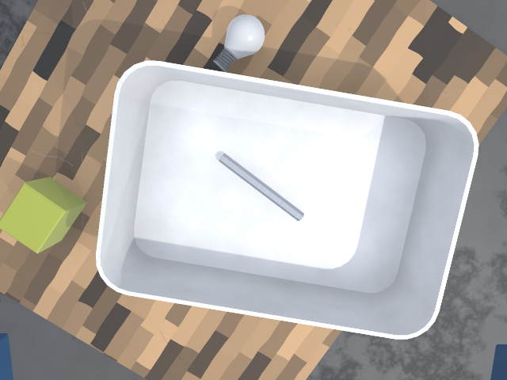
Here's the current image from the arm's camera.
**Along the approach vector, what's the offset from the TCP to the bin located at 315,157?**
It's 25.6 cm.

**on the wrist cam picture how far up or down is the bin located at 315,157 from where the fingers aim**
Go 1.7 cm up.

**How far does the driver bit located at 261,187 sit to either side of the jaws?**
Maybe 0.6 cm to the right.

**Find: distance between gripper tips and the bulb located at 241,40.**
26.0 cm away.

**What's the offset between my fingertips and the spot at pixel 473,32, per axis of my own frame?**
The fingertips need to go 17.6 cm to the right, 11.8 cm up and 26.4 cm forward.

